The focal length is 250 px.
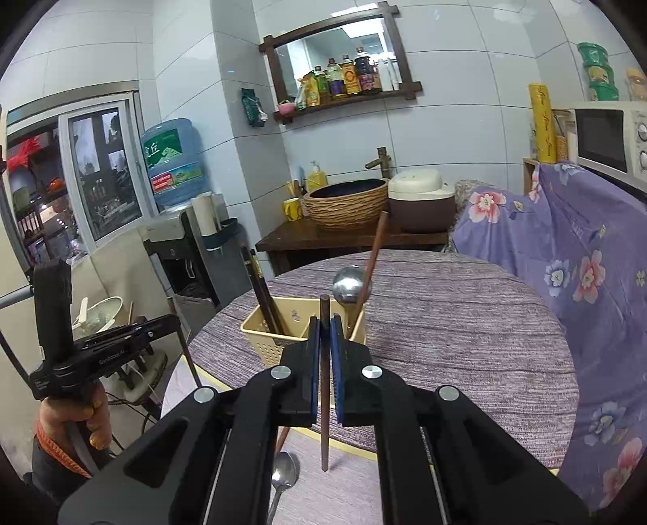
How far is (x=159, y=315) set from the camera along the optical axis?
104.6 centimetres

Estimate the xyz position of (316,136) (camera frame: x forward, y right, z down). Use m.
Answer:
(1.201, -0.045, -0.658)

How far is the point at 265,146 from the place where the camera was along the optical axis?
113.1cm

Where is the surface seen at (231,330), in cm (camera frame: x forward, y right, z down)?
(52.9, -21.3, 16.2)

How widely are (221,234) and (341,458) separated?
3.042ft

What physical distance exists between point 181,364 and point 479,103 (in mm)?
1481

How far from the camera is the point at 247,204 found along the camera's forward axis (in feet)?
3.48

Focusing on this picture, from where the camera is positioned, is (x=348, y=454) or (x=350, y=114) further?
(x=350, y=114)

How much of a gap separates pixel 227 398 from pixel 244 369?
0.40 m

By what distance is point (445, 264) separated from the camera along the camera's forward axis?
1.887 ft

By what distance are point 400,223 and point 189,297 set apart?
101.7 cm

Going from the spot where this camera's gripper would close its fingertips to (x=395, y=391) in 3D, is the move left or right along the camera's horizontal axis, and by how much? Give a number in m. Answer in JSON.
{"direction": "right", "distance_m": 0.022}

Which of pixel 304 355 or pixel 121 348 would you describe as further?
pixel 121 348

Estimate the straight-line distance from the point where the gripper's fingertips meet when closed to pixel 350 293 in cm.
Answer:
15.4

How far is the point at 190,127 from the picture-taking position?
89.0 cm

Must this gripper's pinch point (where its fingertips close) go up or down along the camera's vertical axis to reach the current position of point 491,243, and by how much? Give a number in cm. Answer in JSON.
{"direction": "up", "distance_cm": 9.0}

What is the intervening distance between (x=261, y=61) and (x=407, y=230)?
122.0 centimetres

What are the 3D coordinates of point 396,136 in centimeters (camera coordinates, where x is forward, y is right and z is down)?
(107.1, 34.9, -60.4)

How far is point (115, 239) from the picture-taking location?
0.84m

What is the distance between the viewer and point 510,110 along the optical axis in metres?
0.78

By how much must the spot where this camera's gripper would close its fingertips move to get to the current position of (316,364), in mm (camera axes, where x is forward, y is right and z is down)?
(-41, -4, 2)

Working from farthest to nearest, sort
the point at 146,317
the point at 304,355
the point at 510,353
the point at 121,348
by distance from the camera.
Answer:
the point at 146,317 → the point at 510,353 → the point at 121,348 → the point at 304,355

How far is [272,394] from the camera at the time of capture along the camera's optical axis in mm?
69

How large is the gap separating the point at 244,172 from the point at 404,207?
68.9 centimetres

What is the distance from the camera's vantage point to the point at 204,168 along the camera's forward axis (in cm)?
104.2

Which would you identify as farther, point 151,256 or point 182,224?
point 151,256

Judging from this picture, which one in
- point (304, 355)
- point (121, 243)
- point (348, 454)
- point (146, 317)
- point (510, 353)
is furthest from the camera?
point (146, 317)
